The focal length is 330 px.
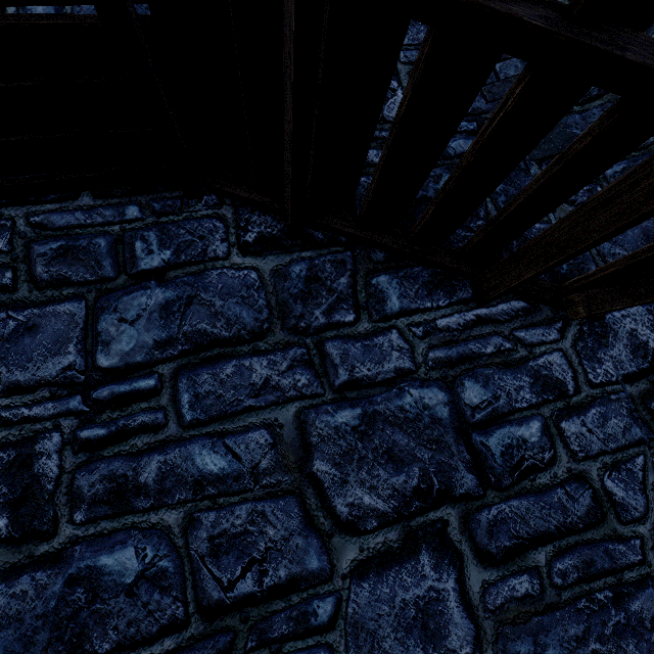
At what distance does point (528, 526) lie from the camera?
2.13m

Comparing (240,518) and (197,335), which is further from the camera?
(197,335)

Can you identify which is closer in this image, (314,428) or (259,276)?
(314,428)

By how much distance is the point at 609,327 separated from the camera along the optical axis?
2578 millimetres

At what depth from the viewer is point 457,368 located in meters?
2.34

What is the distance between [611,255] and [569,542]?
2248 millimetres

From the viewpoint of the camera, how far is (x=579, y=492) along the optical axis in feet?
7.30

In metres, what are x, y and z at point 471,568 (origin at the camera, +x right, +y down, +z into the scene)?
(0.90, 1.50, 2.03)

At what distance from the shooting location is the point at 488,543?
2.08m

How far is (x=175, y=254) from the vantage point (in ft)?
7.54

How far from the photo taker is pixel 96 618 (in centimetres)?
175

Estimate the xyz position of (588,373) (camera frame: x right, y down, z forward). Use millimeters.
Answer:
(1962, 349, 2457)

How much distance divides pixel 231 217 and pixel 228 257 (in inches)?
12.7

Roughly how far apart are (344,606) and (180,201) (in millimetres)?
2848

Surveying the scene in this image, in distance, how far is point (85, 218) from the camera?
229 cm

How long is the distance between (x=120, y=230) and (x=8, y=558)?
202 cm

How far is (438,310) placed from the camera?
244 centimetres

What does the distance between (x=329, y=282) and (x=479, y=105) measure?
2.28 metres

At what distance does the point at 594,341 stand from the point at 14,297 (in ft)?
13.5

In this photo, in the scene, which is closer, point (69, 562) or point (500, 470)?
point (69, 562)

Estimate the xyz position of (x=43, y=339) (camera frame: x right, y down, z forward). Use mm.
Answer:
(-1783, 80, 2057)
